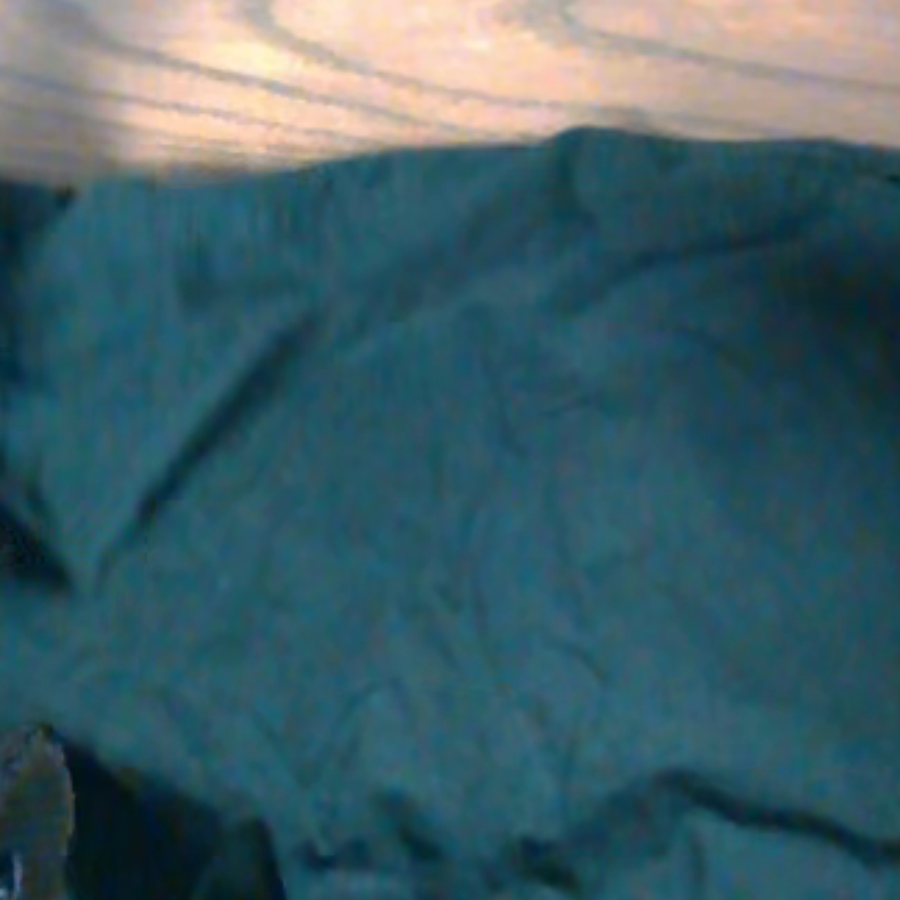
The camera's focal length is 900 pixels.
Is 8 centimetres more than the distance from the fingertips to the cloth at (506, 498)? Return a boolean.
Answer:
False
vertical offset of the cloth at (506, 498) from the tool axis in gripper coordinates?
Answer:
Down by 5.4 centimetres
